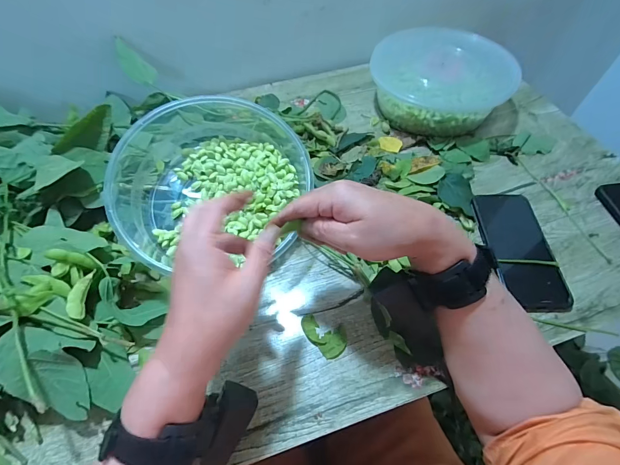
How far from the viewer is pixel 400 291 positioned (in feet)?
0.98

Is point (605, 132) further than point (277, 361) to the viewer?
Yes

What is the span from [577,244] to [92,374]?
0.59 meters

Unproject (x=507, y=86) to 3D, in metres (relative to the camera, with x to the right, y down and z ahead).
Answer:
(0.309, -0.228, 0.501)

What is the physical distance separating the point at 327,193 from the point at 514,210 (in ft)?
1.07

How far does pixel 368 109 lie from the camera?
1.947 ft

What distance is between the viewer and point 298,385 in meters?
0.34

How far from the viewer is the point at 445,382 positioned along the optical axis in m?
0.34

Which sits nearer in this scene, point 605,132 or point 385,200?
point 385,200

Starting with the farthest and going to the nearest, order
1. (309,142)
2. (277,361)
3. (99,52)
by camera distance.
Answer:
(99,52), (309,142), (277,361)

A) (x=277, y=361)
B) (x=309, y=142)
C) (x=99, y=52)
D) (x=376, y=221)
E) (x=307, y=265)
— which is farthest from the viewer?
(x=99, y=52)

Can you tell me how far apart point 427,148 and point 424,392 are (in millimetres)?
368

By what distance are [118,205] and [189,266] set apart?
0.27 meters

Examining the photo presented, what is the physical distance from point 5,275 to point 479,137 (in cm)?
66.8

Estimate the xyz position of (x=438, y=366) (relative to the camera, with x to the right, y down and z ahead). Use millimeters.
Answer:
(138, 143, 343)

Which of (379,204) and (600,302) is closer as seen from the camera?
(379,204)

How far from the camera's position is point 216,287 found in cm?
22.5

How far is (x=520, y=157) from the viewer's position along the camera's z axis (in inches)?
20.27

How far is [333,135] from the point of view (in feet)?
1.74

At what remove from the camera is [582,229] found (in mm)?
438

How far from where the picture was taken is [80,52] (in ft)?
2.24

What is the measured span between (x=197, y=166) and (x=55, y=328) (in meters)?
0.24

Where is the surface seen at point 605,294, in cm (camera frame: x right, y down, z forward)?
(35.6, 7.4, 38.6)
